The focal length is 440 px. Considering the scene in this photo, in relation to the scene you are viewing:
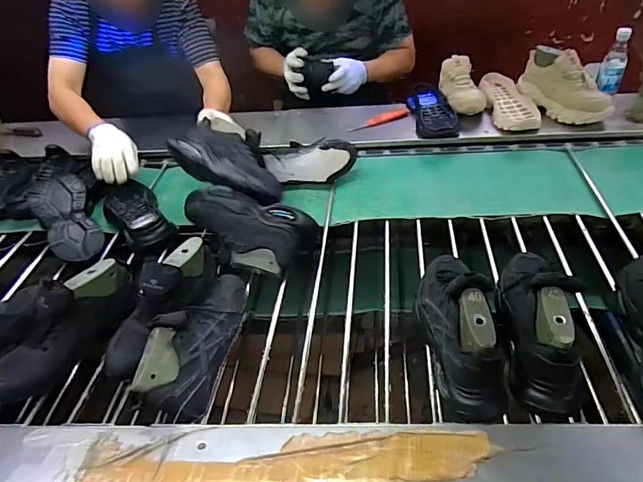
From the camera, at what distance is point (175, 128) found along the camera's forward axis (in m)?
1.65

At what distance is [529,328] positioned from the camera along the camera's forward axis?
0.63 meters

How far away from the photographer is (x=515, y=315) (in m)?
0.69

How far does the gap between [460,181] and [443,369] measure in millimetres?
616

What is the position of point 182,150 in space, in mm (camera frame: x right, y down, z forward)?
(-315, -208, 1057)

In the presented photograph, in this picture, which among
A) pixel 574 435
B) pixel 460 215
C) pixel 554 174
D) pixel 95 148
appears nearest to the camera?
pixel 574 435

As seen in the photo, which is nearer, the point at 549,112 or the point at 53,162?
the point at 549,112

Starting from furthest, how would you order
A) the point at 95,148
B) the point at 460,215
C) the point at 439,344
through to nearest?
1. the point at 95,148
2. the point at 460,215
3. the point at 439,344

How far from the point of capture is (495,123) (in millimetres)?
1281

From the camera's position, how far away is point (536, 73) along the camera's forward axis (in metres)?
1.33

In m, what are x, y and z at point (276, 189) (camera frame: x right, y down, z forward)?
(-0.097, -0.115, 1.001)

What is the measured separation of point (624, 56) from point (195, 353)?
139.8 cm

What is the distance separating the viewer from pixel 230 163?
3.393 feet

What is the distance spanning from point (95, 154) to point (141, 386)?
2.622 ft

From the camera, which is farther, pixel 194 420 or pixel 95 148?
pixel 95 148

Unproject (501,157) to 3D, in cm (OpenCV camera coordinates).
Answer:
(51.7, -23.8, 122.3)

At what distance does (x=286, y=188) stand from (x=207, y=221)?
262mm

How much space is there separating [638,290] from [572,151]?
0.64 metres

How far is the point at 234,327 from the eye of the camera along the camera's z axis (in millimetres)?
771

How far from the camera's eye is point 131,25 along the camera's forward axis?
1.53 m

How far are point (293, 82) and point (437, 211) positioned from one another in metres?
0.78

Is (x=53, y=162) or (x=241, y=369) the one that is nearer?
(x=241, y=369)

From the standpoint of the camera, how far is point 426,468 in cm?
54.5
